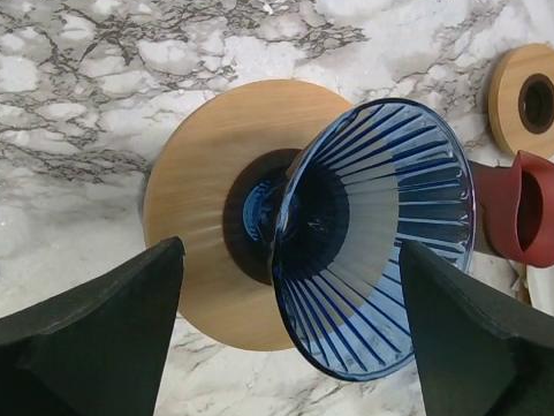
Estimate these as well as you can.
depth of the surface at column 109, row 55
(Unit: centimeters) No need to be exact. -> 29 cm.
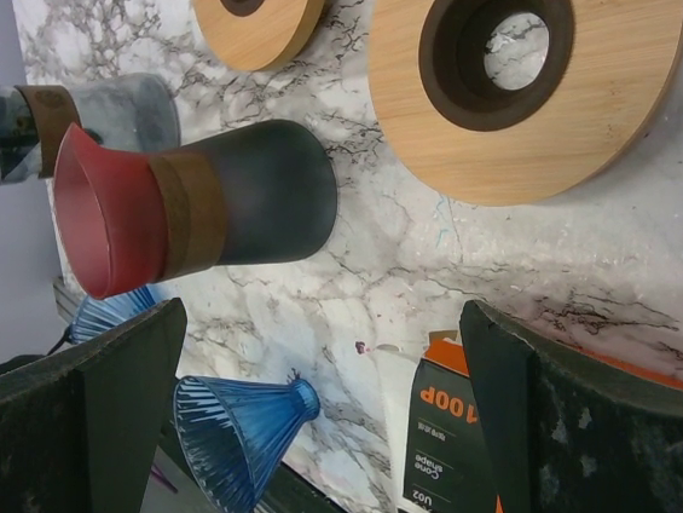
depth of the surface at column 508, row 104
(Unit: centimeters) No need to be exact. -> 18 cm.
